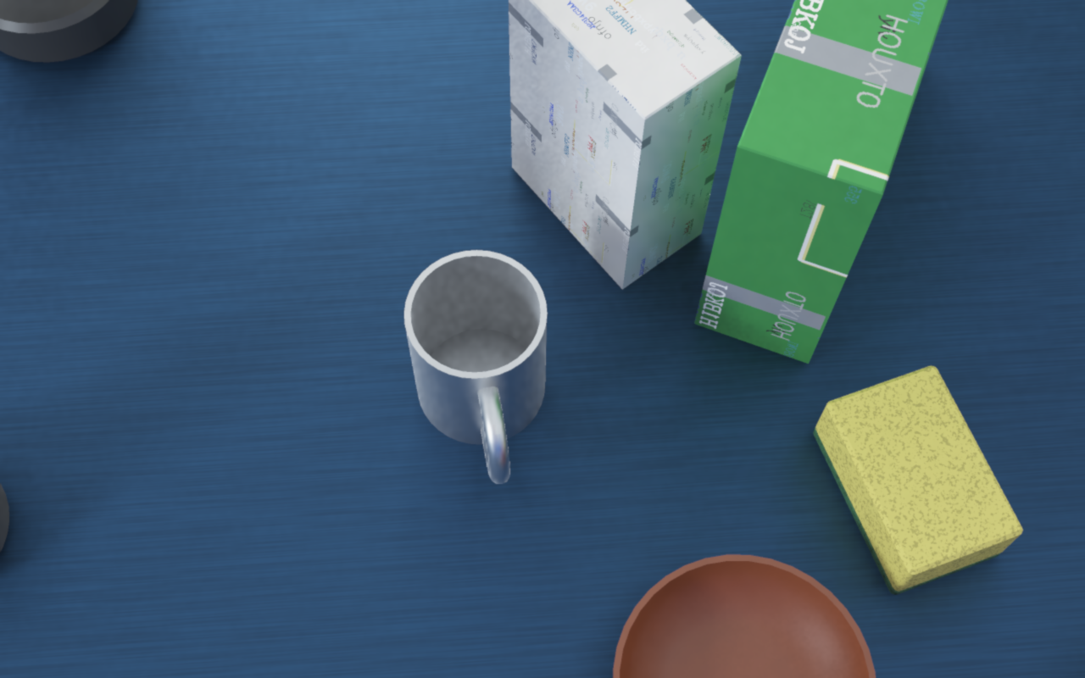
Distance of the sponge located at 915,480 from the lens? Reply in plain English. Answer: The distance between the lens and the sponge located at 915,480 is 0.679 m.
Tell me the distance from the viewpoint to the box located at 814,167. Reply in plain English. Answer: The distance from the camera to the box located at 814,167 comes out to 0.594 m.
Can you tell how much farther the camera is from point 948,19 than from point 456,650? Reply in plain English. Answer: Along the optical axis, point 948,19 is offset behind point 456,650 by 0.162 m.
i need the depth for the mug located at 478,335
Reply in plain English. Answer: The mug located at 478,335 lies at roughly 0.748 m from the camera.
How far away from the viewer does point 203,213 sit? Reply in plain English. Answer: The scene depth at point 203,213 is 0.783 m.
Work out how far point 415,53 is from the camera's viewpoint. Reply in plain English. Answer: Point 415,53 sits 0.830 m from the camera.
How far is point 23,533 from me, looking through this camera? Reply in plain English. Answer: The z-distance from the camera to point 23,533 is 0.704 m.
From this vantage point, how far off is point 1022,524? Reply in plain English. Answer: Point 1022,524 appears at a camera distance of 0.711 m.
